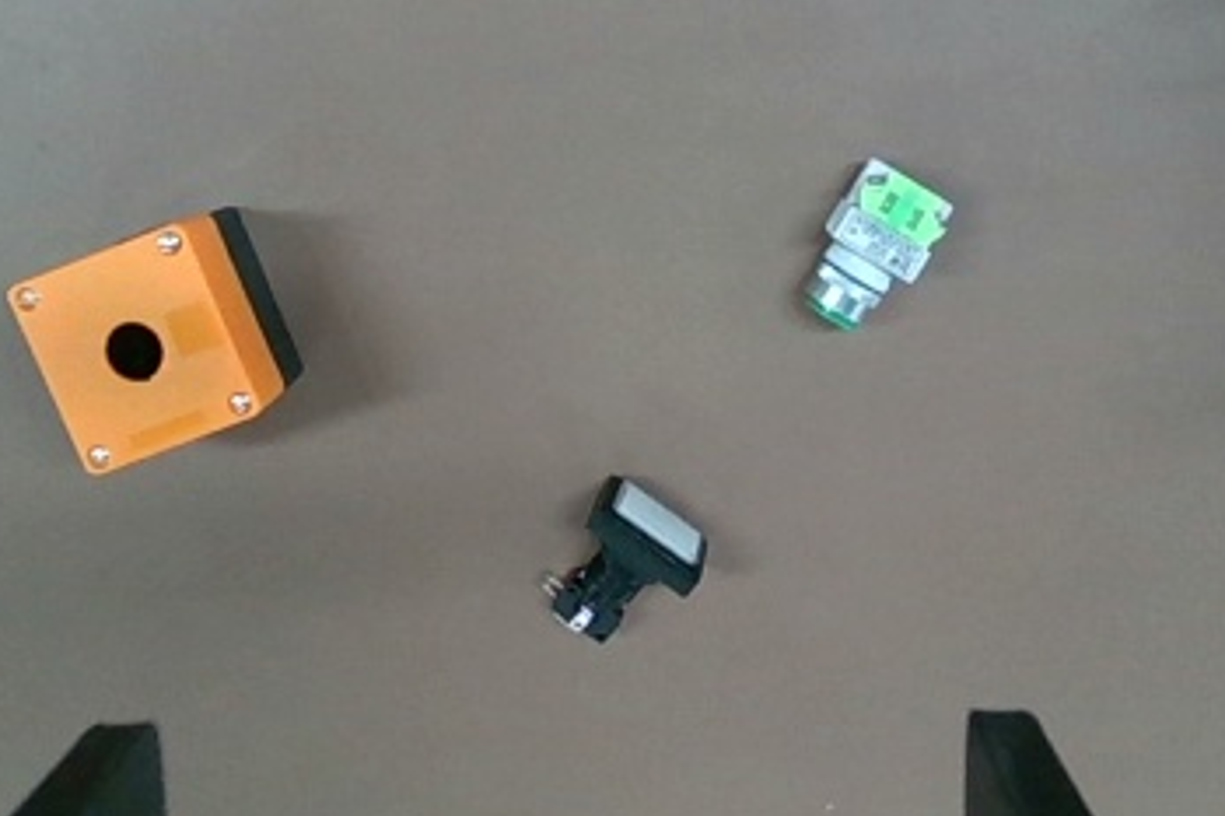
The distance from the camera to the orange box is 50.6 cm.
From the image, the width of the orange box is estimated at 8.7 cm.
